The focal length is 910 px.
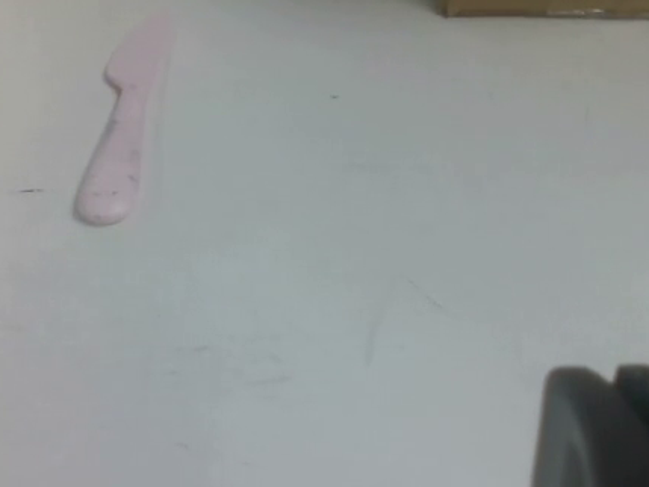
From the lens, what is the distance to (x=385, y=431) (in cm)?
27.6

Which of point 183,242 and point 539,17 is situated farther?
point 539,17

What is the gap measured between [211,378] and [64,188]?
11.7cm

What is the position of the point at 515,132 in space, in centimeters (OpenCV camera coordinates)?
(8.2, -4.8, 40.4)

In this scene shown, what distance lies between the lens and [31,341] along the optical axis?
29.5 cm

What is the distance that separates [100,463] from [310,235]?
12.3 cm

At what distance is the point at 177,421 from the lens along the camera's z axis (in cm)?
27.4

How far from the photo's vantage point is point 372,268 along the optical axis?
332mm

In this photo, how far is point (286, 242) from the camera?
1.114 feet

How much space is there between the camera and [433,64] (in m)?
0.45

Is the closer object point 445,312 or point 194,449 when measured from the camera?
point 194,449

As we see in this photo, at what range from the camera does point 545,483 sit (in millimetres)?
113

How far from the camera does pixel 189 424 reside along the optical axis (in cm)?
27.4

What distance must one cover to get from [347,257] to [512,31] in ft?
0.65

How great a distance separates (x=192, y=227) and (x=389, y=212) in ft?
0.25

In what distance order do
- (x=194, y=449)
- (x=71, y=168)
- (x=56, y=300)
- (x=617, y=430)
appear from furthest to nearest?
(x=71, y=168) > (x=56, y=300) > (x=194, y=449) > (x=617, y=430)

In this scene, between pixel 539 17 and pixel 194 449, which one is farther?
pixel 539 17

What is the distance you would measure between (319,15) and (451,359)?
240mm

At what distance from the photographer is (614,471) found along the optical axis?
0.09 m

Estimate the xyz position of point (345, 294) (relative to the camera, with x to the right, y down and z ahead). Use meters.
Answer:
(0.007, 0.018, 0.321)

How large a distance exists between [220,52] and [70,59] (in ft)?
0.24

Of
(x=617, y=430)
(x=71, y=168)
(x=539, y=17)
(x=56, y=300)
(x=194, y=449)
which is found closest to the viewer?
(x=617, y=430)

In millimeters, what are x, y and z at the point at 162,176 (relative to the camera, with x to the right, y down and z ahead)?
(-66, -27, 367)
